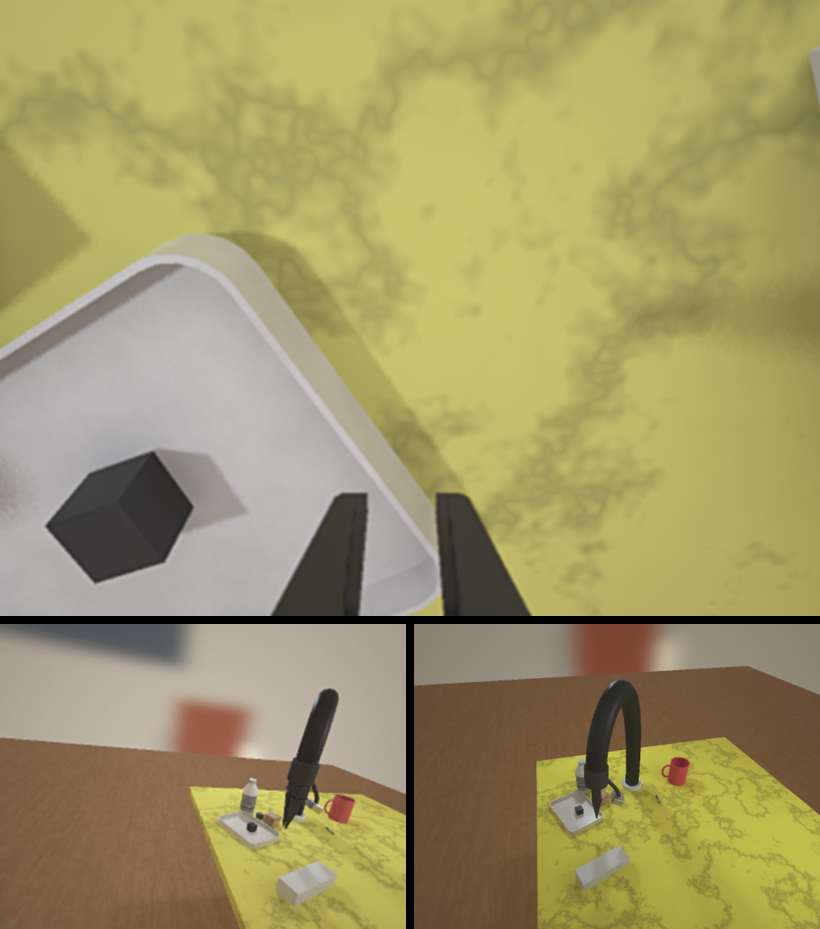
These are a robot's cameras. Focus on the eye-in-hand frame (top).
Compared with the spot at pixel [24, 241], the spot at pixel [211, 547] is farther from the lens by 43 mm.
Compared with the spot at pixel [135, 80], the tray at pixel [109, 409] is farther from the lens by 37 mm.
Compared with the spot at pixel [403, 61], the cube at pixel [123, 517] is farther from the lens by 23 mm.
